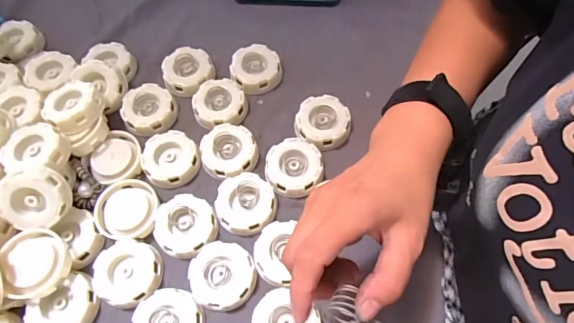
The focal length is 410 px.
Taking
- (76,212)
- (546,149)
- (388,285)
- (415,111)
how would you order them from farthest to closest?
(76,212)
(415,111)
(388,285)
(546,149)

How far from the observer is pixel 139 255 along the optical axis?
40.2 centimetres

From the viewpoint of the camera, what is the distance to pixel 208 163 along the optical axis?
0.439 metres

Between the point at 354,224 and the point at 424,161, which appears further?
the point at 424,161

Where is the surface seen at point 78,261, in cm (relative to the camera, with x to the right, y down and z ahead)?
(-20.6, 9.9, 40.3)

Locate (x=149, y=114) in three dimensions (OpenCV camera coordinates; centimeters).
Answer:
(-15.9, -5.4, 46.9)

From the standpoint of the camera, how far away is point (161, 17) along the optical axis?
56.2 cm

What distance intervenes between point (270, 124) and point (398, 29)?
225 millimetres

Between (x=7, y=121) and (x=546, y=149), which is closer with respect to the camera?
(x=546, y=149)

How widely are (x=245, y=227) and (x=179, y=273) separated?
0.273 feet

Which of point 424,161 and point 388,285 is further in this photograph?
point 424,161

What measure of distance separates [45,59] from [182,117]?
184 millimetres

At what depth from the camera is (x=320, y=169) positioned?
0.431 meters

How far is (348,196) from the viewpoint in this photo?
0.237 m

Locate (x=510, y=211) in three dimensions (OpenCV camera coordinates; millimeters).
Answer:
(123, 27, 225)

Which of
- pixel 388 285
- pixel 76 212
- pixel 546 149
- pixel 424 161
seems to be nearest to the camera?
pixel 546 149

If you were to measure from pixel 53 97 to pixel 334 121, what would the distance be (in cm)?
30.9

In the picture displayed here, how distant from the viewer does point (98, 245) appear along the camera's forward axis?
41.2cm

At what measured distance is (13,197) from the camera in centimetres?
38.3

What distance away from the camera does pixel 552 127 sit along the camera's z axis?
205 mm

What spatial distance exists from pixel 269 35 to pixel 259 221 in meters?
0.254

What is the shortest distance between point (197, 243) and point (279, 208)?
0.300 ft

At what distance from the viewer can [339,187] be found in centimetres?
24.8
